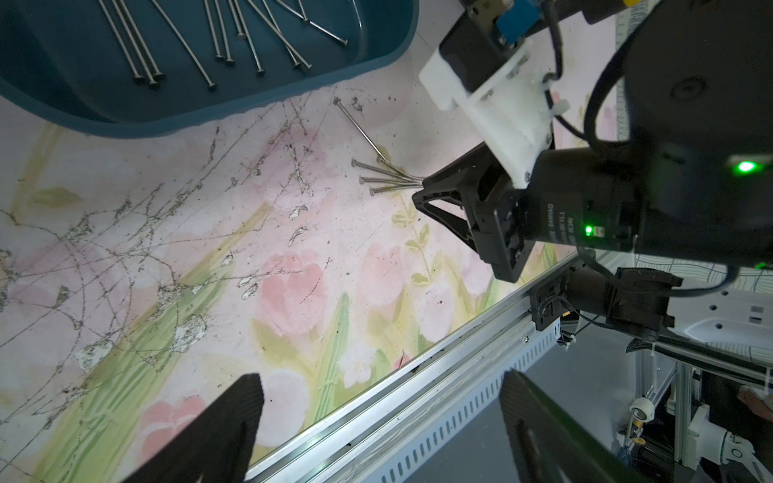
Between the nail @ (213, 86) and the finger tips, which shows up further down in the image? the finger tips
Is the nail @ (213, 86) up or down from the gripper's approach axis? up
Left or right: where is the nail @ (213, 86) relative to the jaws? left
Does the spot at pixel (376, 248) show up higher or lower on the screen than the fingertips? higher
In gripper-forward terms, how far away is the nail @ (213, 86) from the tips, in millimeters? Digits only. 158
